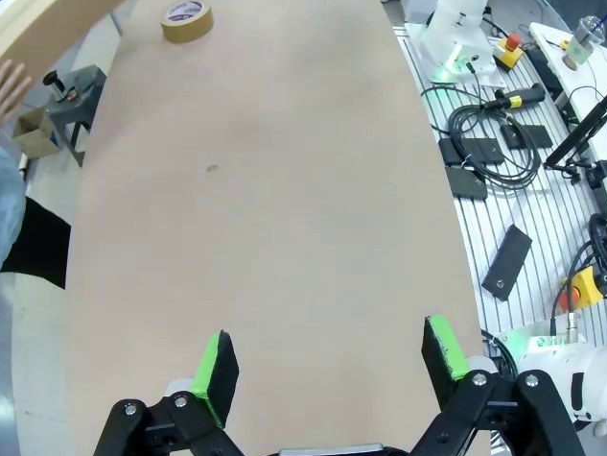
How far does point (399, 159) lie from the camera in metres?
0.51

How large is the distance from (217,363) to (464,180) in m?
0.66

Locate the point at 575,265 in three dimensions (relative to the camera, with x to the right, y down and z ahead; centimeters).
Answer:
(56.4, 7.5, 56.0)

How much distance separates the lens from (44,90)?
150.1 centimetres

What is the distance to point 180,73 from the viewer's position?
0.58m

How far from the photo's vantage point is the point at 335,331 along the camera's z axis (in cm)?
42.5

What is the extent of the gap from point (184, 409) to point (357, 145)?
18.89 inches

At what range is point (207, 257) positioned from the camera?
45.6 centimetres

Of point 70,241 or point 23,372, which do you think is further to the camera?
point 23,372

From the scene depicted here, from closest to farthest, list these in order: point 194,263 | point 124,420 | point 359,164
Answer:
point 124,420
point 194,263
point 359,164

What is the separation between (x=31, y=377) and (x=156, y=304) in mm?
1418

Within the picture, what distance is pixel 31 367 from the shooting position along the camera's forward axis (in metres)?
1.17

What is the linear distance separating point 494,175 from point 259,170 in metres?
0.48

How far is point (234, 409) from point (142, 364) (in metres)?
0.14

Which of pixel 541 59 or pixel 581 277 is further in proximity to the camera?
pixel 541 59

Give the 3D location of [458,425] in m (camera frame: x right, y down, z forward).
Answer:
(0.041, 0.052, 0.074)

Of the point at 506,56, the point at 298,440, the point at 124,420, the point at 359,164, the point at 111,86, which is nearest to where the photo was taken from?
the point at 124,420

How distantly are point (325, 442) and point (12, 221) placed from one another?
2.333ft

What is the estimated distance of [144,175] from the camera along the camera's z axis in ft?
1.65

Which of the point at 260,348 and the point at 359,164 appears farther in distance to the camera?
the point at 359,164

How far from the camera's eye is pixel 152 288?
0.44m

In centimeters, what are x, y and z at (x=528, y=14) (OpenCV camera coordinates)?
(205.7, -195.5, 225.7)

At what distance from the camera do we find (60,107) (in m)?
1.19
